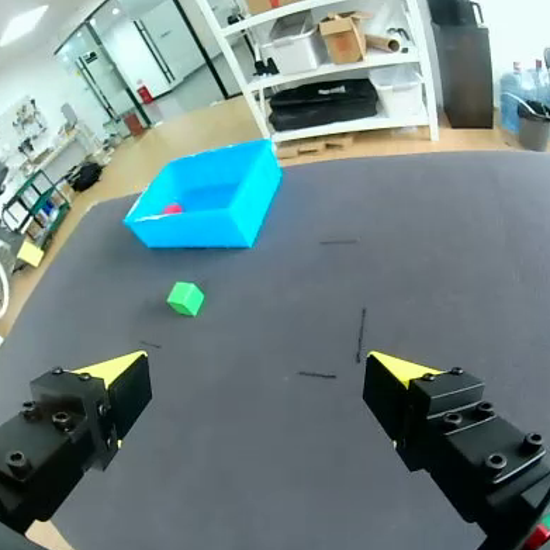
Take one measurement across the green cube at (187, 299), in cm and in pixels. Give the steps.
Actual span ≈ 4.5 cm
Edges: (171, 288), (200, 308)
Span in pixels = √((200 - 171)² + (308 - 288)²) = 35 px
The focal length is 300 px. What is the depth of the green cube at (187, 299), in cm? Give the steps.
Distance = focal length · actual span / span in pixels = 300 · 4.5 / 35 = 38.6 cm
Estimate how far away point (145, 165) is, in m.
2.984
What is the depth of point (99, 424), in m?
0.061
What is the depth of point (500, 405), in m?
0.167
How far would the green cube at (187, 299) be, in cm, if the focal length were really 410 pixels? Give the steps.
Distance = focal length · actual span / span in pixels = 410 · 4.5 / 35 = 52.7 cm
